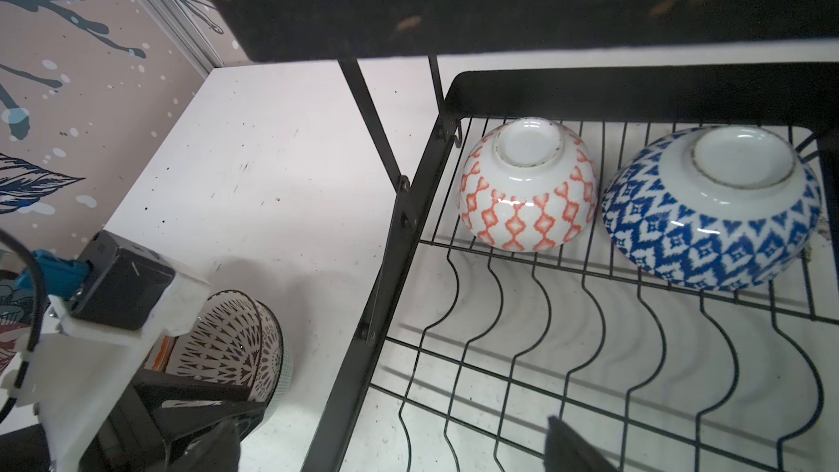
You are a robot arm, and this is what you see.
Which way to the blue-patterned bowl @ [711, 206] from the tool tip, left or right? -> right
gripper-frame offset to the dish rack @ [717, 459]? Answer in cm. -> The fingertips will meet the dish rack @ [717, 459] after a gripper-frame move of 18.5 centimetres to the right, 8.8 centimetres down and 5.1 centimetres forward.
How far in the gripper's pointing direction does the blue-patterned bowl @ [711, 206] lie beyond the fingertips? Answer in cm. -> The blue-patterned bowl @ [711, 206]: 12.0 centimetres.
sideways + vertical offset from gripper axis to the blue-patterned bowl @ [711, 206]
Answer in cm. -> Go 19.1 centimetres to the right and 3.0 centimetres up.
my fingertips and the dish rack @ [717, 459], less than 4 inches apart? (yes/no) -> no
